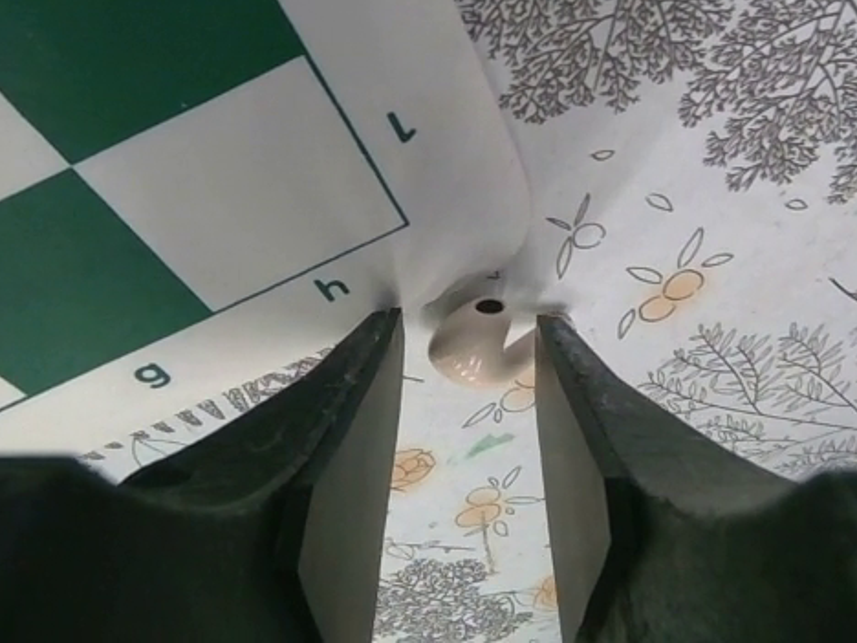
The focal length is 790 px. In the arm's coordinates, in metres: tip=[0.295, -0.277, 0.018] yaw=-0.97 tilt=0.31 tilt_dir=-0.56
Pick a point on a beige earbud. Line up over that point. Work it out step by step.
Beige earbud: pixel (477, 341)
Where the gripper would land: (457, 300)
Error right in the image ≈ 0.003 m
Error up in the image ≈ -0.011 m
Image right, in the arm's axes = (cos(yaw), sin(yaw)) = (cos(-0.97), sin(-0.97)) = (0.565, -0.825)
Image up, in the arm's axes = (-sin(yaw), cos(yaw)) = (0.825, 0.565)
Move = error right × image right + error up × image up = 0.003 × (0.565, -0.825) + (-0.011) × (0.825, 0.565) = (-0.007, -0.009) m
Goal = tip + move = (0.295, -0.277) + (-0.007, -0.009) = (0.288, -0.286) m
Length of the move = √((-0.007)² + (-0.009)²) = 0.011 m
Lined up before moving (within 0.02 m)? 0.011 < 0.02, so yes
